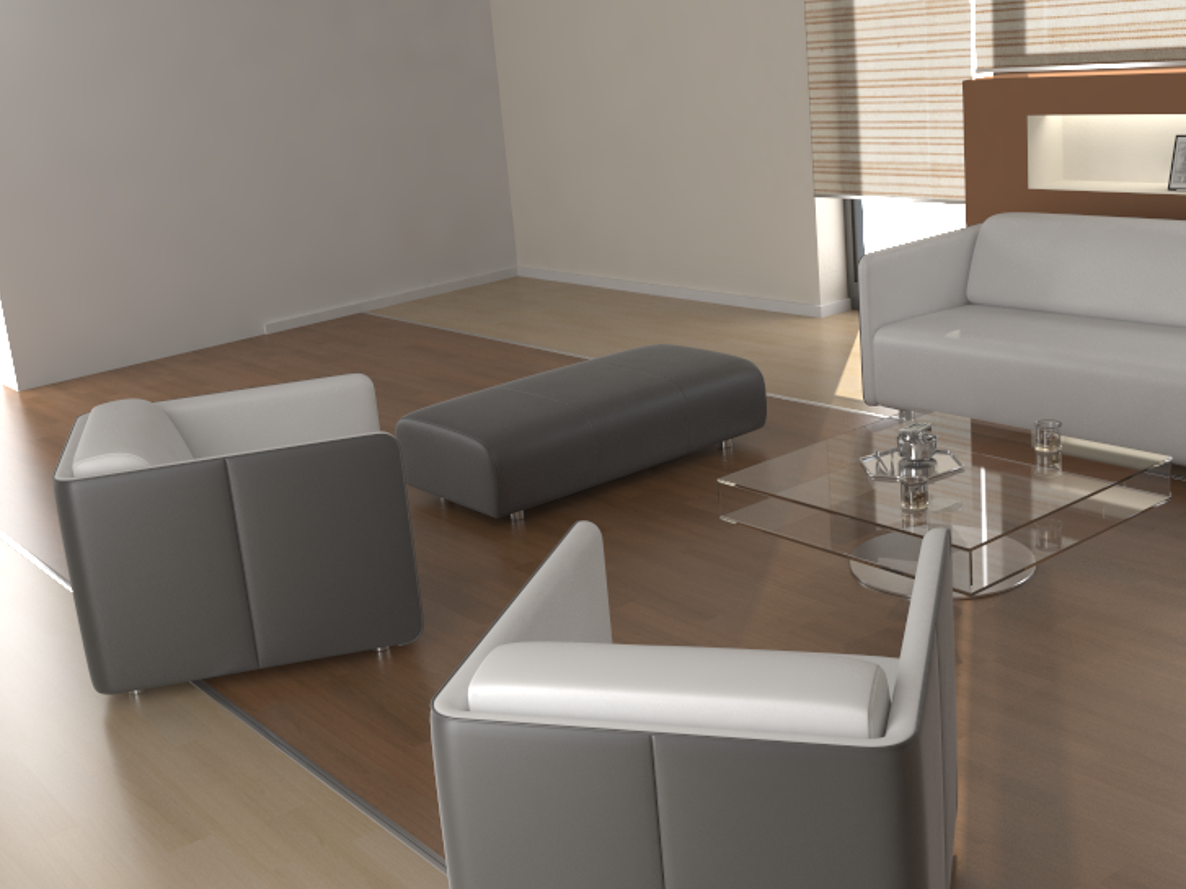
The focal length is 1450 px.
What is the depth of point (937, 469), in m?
4.240
